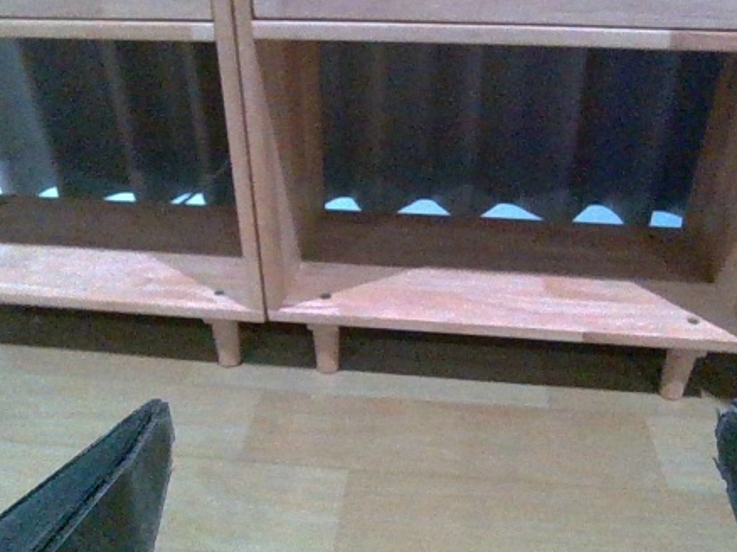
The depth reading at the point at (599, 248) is 96 centimeters.
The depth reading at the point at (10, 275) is 96 centimeters.
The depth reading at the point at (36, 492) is 8 centimeters.
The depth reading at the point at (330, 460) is 81 centimeters.
